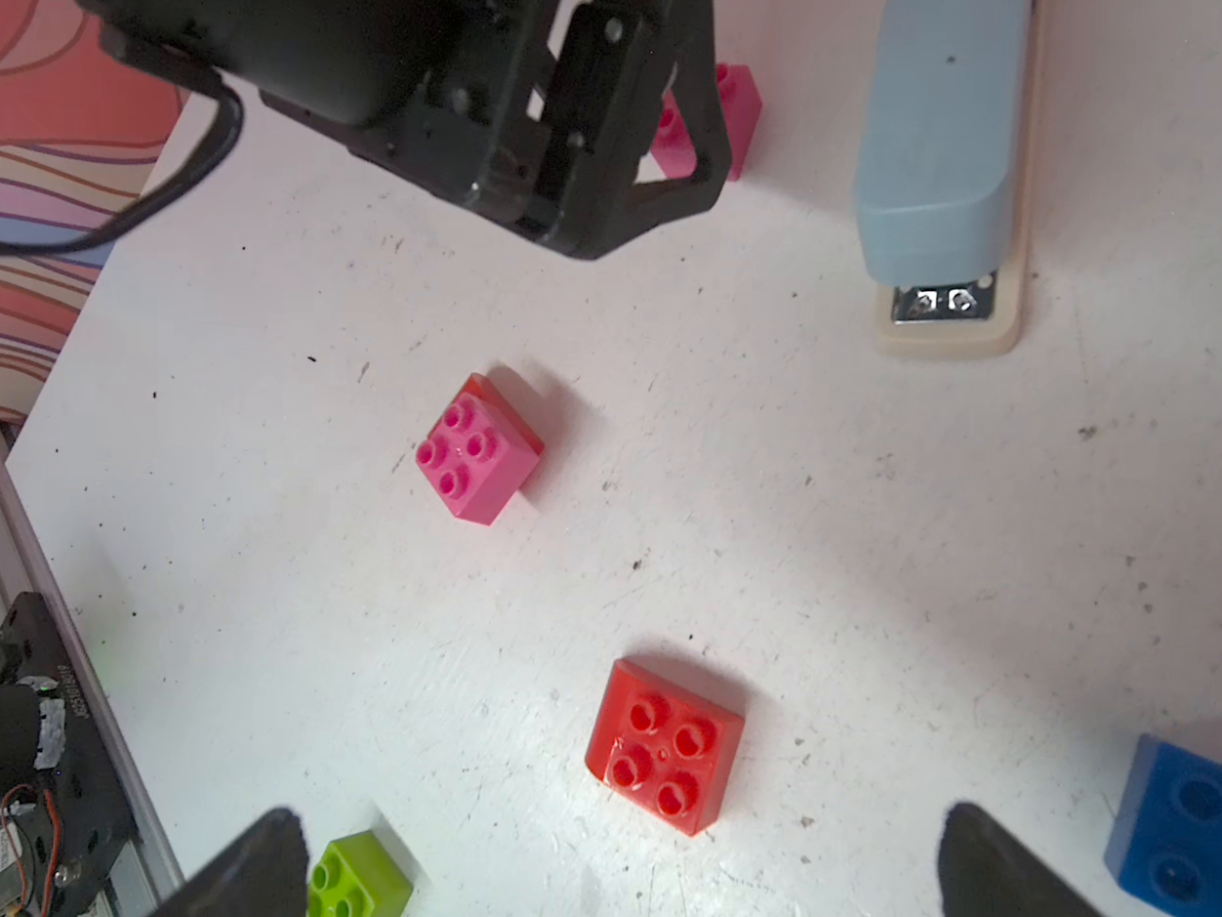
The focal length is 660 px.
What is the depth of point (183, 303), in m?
0.429
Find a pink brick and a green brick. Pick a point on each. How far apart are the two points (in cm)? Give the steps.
Pink brick: pixel (478, 455), depth ≈ 24.2 cm
Green brick: pixel (355, 891), depth ≈ 24.2 cm
Gap in the image plane ≈ 15.7 cm
Depth gap = 24.2 - 24.2 = 0.0 cm
Total distance = sqrt(gap in the image plane^2 + depth gap^2) = sqrt(15.7^2 + 0.0^2) = 15.7 cm
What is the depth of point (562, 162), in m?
0.148
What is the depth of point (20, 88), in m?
0.478
